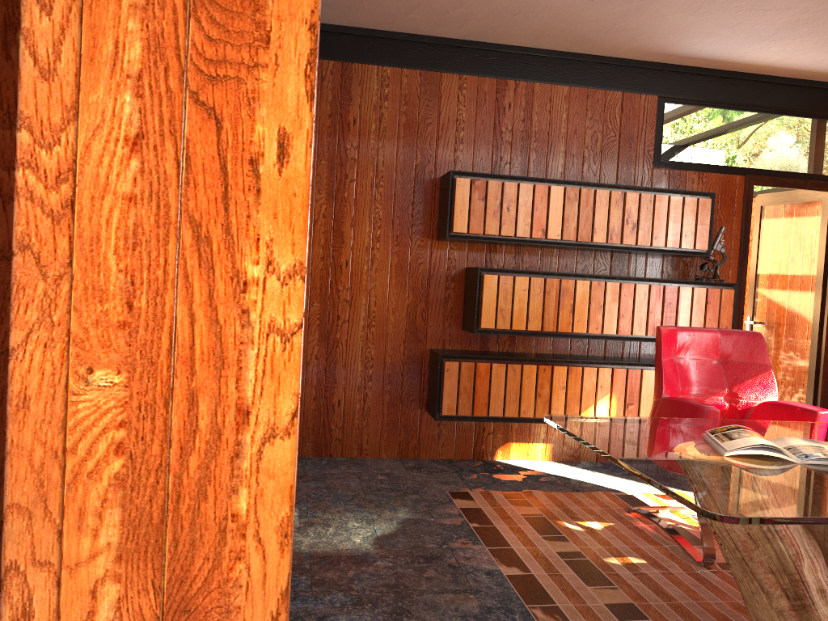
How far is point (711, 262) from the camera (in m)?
4.421
